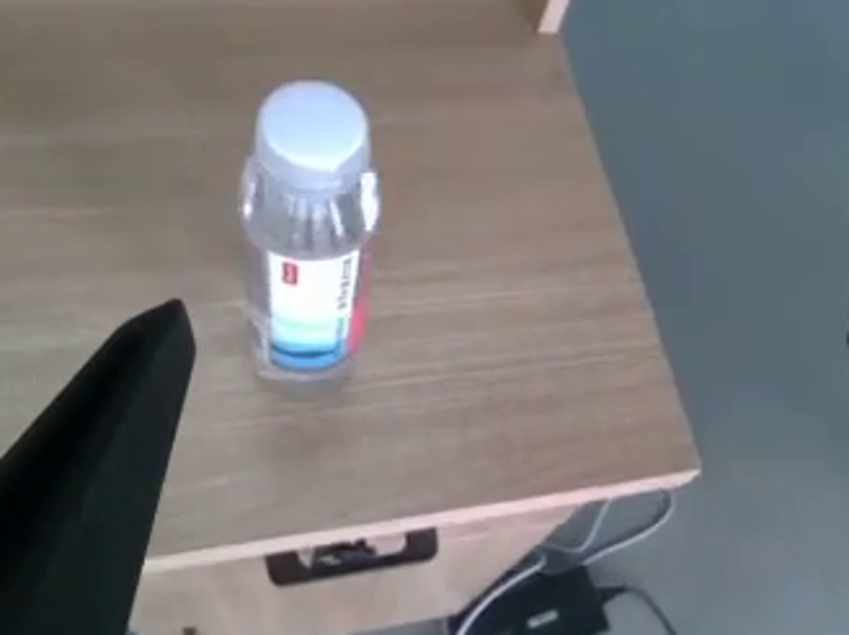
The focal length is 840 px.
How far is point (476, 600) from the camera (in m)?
1.157
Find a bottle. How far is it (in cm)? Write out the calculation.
Position in the image: (308, 174)
Edge pixels: (246, 236), (370, 236)
Size in the image = 370 - 246 = 124 px
Physical size ≈ 5.0 cm
Depth = focal length · physical size / size in the image = 840 · 5.0 / 124 = 33.9 cm
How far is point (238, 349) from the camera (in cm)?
46.2
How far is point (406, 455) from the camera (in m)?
0.458
